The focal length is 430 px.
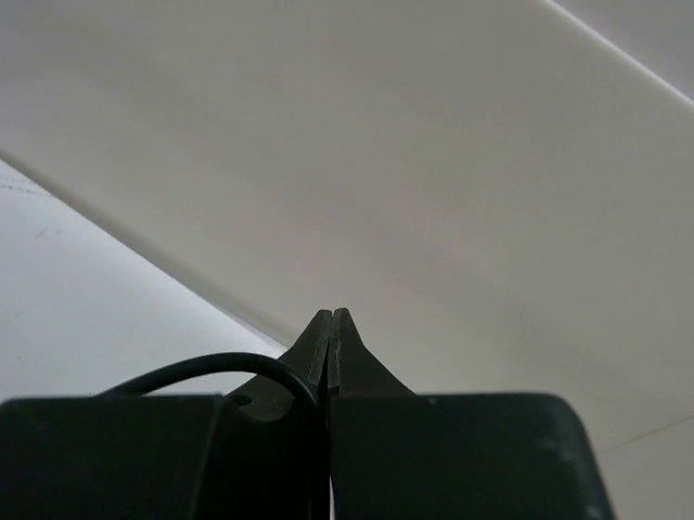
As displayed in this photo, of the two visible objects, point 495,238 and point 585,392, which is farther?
point 585,392

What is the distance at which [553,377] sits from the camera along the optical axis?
1.800 ft

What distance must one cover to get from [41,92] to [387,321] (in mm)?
546

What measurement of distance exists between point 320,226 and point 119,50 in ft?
1.00

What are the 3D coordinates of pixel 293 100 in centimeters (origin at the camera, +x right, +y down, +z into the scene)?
(-5.9, -17.2, 45.2)

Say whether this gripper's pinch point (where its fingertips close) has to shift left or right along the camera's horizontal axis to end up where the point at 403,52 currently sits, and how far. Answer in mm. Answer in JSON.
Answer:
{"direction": "right", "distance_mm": 56}

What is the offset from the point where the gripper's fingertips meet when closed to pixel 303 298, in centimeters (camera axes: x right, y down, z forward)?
(-6.1, 3.2, 46.6)

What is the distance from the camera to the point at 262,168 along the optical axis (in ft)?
1.68

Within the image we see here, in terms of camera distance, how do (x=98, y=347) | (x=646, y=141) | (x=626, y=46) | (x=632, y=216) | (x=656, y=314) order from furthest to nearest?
(x=98, y=347)
(x=656, y=314)
(x=632, y=216)
(x=646, y=141)
(x=626, y=46)

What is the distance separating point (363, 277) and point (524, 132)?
0.26 meters

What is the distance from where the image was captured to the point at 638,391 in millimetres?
518

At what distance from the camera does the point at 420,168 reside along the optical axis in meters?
0.45

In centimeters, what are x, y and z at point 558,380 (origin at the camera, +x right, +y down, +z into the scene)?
(27.1, 15.2, 55.0)

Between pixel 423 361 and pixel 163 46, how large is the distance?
509 millimetres

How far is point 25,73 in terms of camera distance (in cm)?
54.4

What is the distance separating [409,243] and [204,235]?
0.29 metres

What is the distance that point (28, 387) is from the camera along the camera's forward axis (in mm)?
476

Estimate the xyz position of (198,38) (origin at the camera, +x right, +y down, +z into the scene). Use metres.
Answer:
(-0.158, -0.236, 0.446)

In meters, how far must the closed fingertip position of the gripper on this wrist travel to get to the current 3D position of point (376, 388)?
0.07

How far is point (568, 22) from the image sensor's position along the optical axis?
1.125 feet

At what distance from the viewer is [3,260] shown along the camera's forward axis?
0.55 metres

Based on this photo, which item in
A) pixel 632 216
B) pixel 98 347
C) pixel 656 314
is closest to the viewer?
pixel 632 216

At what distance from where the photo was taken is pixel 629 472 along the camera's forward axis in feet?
1.78

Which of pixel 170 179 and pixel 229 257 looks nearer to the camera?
pixel 170 179

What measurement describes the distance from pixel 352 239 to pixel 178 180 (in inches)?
9.73

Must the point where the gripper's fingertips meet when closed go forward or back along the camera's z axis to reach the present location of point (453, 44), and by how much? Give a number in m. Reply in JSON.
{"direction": "forward", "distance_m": 0.228}

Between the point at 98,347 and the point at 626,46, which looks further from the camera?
the point at 98,347
